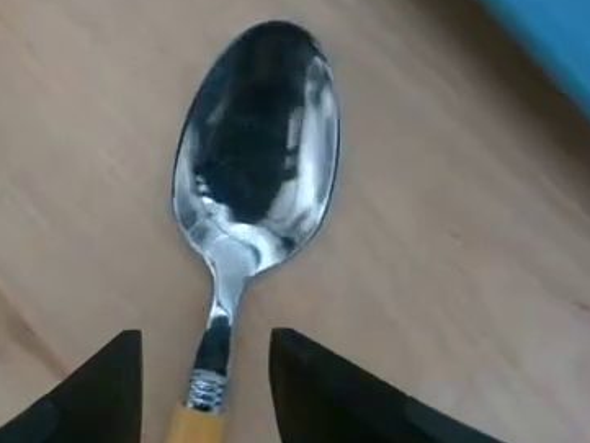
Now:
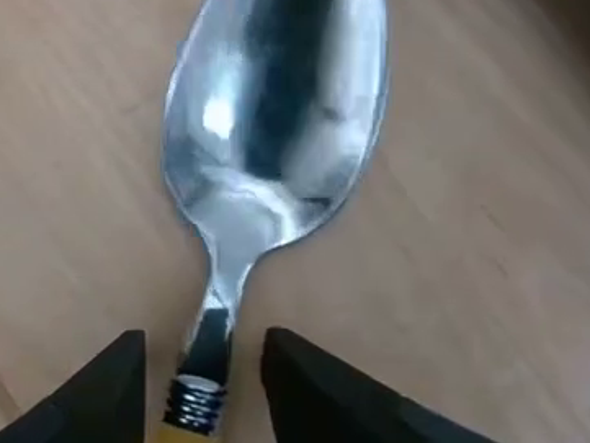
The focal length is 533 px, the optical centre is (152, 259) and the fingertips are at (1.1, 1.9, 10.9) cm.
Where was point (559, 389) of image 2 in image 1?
[516, 359]
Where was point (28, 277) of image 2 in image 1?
[95, 313]
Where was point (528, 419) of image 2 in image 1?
[494, 385]
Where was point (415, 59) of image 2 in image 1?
[378, 113]
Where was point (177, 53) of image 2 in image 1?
[183, 129]
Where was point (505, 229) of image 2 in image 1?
[462, 238]
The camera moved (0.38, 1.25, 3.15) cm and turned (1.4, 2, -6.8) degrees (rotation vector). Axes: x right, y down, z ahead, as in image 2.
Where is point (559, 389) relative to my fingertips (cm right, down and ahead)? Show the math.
In image 1: (516, 359)
Lens distortion: small
Without the rotation = (516, 359) rotated by (-1.4, -2, 6.8) degrees = (477, 411)
Disparity in x = 477 - 559 = -82 px
Pixels from centre = 477 - 152 = 325 px
Depth = (focal length × move right - pixels from centre × move ahead) / disparity = (533 × 0.38 - 325 × 3.15) / (-82) = (202.54 - 1023.75) / (-82) = -821.21 / (-82) = 10.0 cm
Right of the camera = (x - centre x) × depth / focal length = (559 - 152) × 10.0 / 533 = 7.6 cm
Down from the camera = (y - centre y) × depth / focal length = (389 - 259) × 10.0 / 533 = 2.4 cm
Offset = (right, down, depth) - fingertips = (7.6, 2.4, 10.0) - (1.1, 1.9, 10.9) = (6.5, 0.5, -0.9) cm
Would the fingertips close on that exact spot? no
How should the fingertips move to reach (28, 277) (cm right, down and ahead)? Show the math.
In image 1: (95, 313)
Lens distortion: small
Without the rotation = (95, 313) rotated by (-1.4, -2, 6.8) degrees = (69, 318)
Disparity in x = 69 - 28 = 41 px
Pixels from centre = 69 - 152 = -83 px
Depth = (focal length × move right - pixels from centre × move ahead) / disparity = (533 × 0.38 - (-83) × 3.15) / 41 = (202.54 - (-261.45)) / 41 = 463.99 / 41 = 11.3 cm
Right of the camera = (x - centre x) × depth / focal length = (28 - 152) × 11.3 / 533 = -2.6 cm
Down from the camera = (y - centre y) × depth / focal length = (277 - 259) × 11.3 / 533 = 0.4 cm
Offset = (right, down, depth) - fingertips = (-2.6, 0.4, 11.3) - (1.1, 1.9, 10.9) = (-3.7, -1.5, 0.4) cm
Would the fingertips close on that exact spot? maybe
